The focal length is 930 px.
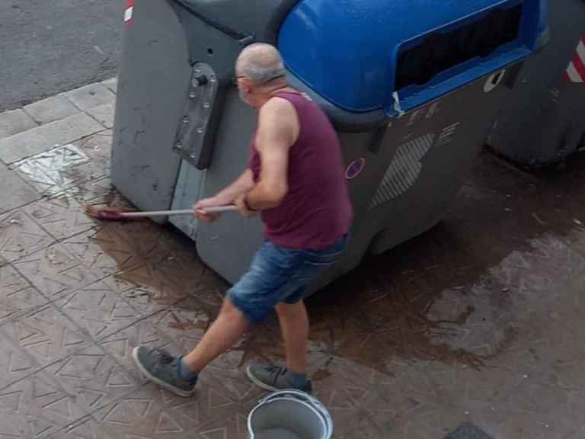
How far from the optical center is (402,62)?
12.1ft

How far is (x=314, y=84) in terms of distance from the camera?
357 centimetres

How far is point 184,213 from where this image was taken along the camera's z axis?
165 inches

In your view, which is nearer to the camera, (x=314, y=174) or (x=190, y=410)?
(x=314, y=174)

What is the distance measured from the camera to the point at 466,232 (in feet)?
17.1

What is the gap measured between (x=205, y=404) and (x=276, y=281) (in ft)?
2.51

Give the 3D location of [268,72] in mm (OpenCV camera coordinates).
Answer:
(-81, -499, 3147)

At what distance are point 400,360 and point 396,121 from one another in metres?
1.16

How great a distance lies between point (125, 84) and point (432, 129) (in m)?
1.50

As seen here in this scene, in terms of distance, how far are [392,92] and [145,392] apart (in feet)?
5.33

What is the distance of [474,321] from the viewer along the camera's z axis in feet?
15.1

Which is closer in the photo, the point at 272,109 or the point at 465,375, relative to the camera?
the point at 272,109

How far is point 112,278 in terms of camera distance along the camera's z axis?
4.48 meters

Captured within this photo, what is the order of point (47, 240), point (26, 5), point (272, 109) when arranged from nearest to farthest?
point (272, 109) < point (47, 240) < point (26, 5)

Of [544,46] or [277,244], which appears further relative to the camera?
[544,46]

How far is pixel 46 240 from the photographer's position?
4.61 metres

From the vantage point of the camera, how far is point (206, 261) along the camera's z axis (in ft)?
14.7

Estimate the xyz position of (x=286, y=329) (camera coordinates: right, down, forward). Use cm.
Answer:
(-2, 45, 382)

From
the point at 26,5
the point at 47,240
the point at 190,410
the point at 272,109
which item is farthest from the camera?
the point at 26,5

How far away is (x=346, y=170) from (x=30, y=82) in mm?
2914

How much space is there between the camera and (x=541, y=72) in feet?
17.6

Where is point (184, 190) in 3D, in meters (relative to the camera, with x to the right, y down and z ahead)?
(-0.52, -0.14, 4.46)

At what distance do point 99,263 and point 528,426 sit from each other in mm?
2156
